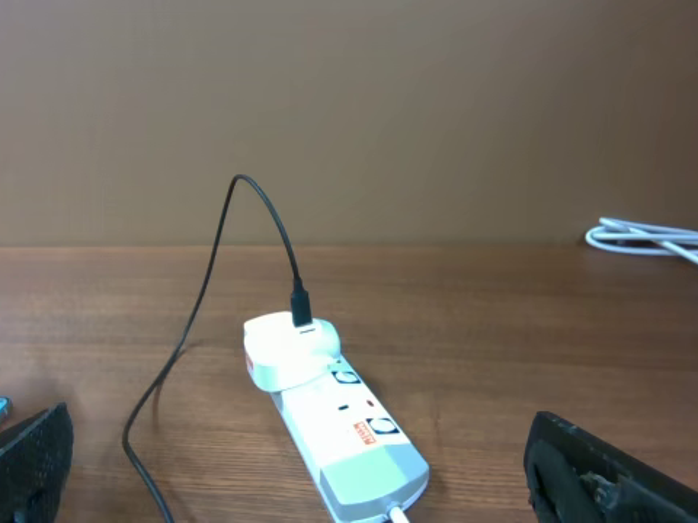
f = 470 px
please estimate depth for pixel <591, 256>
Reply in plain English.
Pixel <591, 256> has a depth from the camera of 0.608 m.

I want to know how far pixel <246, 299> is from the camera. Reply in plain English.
The photo places pixel <246, 299> at a depth of 0.506 m.

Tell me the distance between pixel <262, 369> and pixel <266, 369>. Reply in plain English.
The Euclidean distance from pixel <262, 369> to pixel <266, 369> measures 0.004 m.

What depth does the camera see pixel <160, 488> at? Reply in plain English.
From the lens, pixel <160, 488> is about 0.292 m away.

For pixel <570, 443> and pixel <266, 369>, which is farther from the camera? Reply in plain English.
Comparing pixel <266, 369> and pixel <570, 443>, the more distant object is pixel <266, 369>.

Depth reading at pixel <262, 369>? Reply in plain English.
The depth at pixel <262, 369> is 0.331 m.

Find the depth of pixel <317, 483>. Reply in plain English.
In this image, the depth of pixel <317, 483> is roughly 0.291 m.

